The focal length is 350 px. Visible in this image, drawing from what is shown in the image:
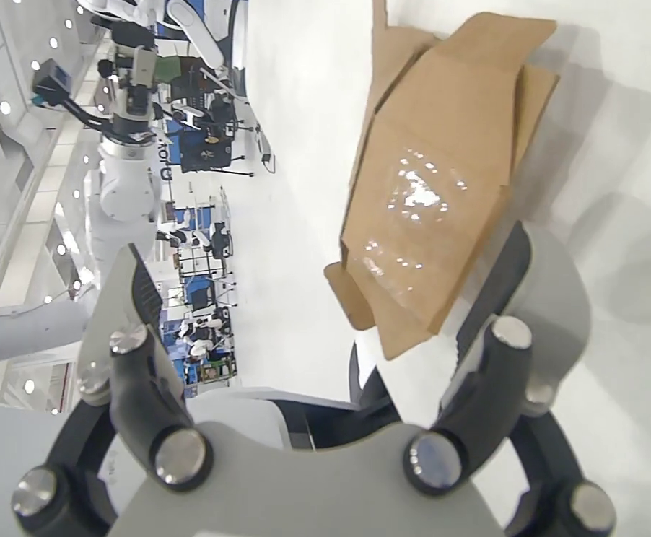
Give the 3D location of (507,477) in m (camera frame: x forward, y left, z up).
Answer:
(0.190, -0.093, -0.105)

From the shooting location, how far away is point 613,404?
0.137 meters

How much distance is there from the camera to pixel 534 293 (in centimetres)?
8.4

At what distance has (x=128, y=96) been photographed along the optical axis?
419 millimetres

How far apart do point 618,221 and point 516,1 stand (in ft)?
0.333

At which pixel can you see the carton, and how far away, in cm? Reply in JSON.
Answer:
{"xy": [429, 168], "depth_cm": 14.6}

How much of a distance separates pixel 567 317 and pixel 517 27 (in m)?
0.106

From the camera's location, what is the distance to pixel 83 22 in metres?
5.199

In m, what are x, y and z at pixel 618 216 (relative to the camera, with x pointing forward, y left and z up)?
(0.124, -0.104, 0.018)

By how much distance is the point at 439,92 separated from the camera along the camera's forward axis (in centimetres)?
13.5

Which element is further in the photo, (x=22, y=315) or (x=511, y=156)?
(x=22, y=315)

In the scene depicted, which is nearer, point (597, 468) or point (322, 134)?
point (597, 468)

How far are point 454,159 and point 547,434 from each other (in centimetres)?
9.6

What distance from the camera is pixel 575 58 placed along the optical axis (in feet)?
0.405

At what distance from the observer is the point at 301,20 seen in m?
0.339

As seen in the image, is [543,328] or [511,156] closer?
[543,328]

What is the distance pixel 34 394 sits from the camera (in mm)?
4646

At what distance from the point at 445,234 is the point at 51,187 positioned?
669.9 centimetres
